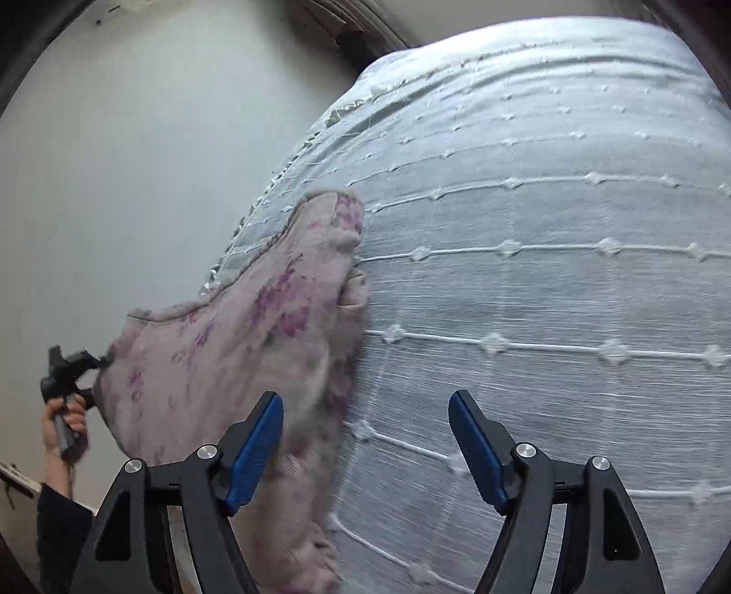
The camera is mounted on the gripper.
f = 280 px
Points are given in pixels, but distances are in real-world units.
distance between point (165, 220) and point (190, 124) - 47 centimetres
point (190, 124) camera depth - 84 centimetres
range to point (505, 342) - 13 centimetres
